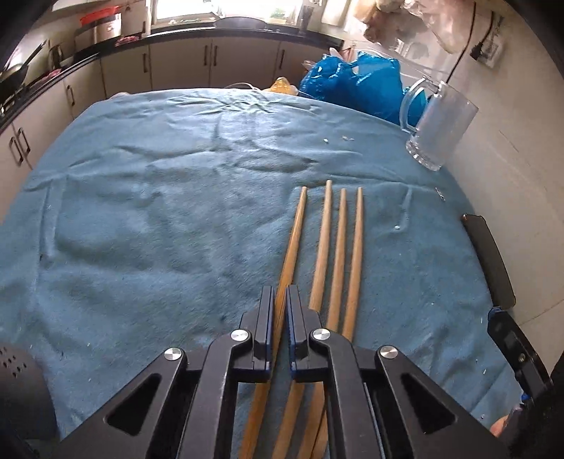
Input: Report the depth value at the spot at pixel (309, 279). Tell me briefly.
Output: The distance from the camera to the spot at pixel (309, 279) is 5.7 in.
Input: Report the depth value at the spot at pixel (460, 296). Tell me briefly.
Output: The distance from the camera to the spot at pixel (460, 296) is 6.4 in.
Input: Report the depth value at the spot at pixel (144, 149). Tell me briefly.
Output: The distance from the camera to the spot at pixel (144, 149) is 7.2 in.
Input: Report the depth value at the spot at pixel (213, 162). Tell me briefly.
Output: The distance from the camera to the spot at pixel (213, 162) is 7.4 in.
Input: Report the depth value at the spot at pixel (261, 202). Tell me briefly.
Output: The distance from the camera to the spot at pixel (261, 202) is 6.8 in.
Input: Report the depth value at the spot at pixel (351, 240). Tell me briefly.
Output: The distance from the camera to the spot at pixel (351, 240) is 6.7 in.
